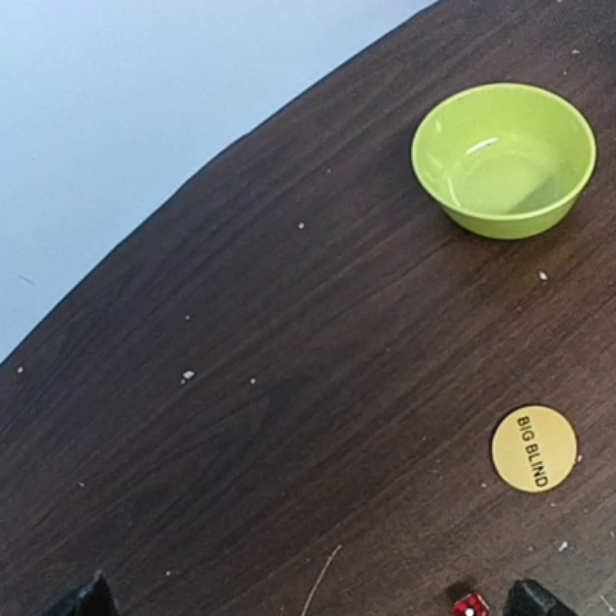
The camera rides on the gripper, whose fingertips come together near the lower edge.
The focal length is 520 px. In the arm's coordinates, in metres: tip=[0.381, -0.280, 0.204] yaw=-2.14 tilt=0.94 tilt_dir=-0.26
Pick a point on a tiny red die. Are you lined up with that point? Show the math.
Tiny red die: at (470, 609)
Where the gripper would land, going straight down: (440, 589)
Offset right in the picture ≈ 0.017 m
Offset up in the picture ≈ -0.012 m
Picture right, in the arm's axes = (cos(yaw), sin(yaw)) = (cos(-2.14), sin(-2.14)) = (-0.539, -0.842)
Picture up, in the arm's axes = (-sin(yaw), cos(yaw)) = (0.842, -0.539)
Move = offset right · picture right + offset up · picture up = 0.017 · (-0.539, -0.842) + (-0.012) · (0.842, -0.539) = (-0.019, -0.008) m
Goal = tip + move = (0.381, -0.280) + (-0.019, -0.008) = (0.362, -0.288) m
Length of the move = √((-0.019)² + (-0.008)²) = 0.021 m
Lined up (within 0.02 m)? 0.021 ≥ 0.02, so no
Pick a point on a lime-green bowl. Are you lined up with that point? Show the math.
Lime-green bowl: at (505, 153)
Where the gripper would land, going straight down: (440, 589)
Offset right in the picture ≈ 0.079 m
Offset up in the picture ≈ 0.269 m
Picture right, in the arm's axes = (cos(yaw), sin(yaw)) = (cos(-2.14), sin(-2.14)) = (-0.539, -0.842)
Picture up, in the arm's axes = (-sin(yaw), cos(yaw)) = (0.842, -0.539)
Move = offset right · picture right + offset up · picture up = 0.079 · (-0.539, -0.842) + 0.269 · (0.842, -0.539) = (0.184, -0.212) m
Goal = tip + move = (0.381, -0.280) + (0.184, -0.212) = (0.565, -0.492) m
Length of the move = √(0.184² + (-0.212)²) = 0.281 m
Lined up (within 0.02 m)? 0.281 ≥ 0.02, so no
